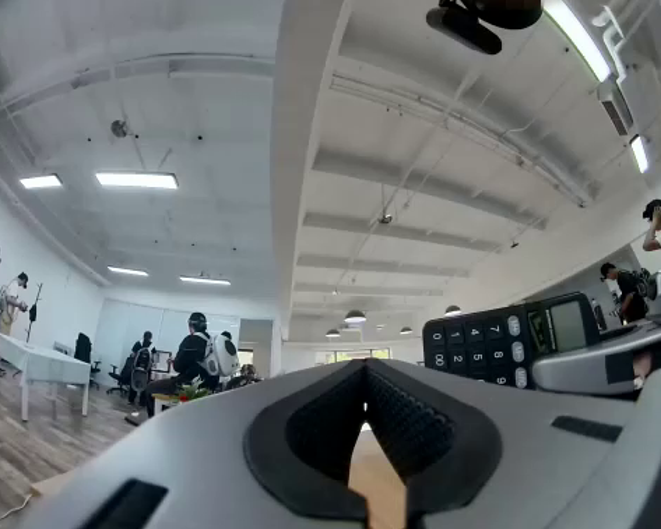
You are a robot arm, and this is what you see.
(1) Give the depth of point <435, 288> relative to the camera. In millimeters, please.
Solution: 6784
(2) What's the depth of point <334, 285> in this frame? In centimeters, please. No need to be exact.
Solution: 670
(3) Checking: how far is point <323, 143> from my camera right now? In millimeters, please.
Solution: 2664
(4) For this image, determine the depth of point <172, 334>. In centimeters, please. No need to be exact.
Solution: 532
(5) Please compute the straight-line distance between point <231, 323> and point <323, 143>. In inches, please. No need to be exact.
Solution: 211
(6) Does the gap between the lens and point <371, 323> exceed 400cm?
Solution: yep
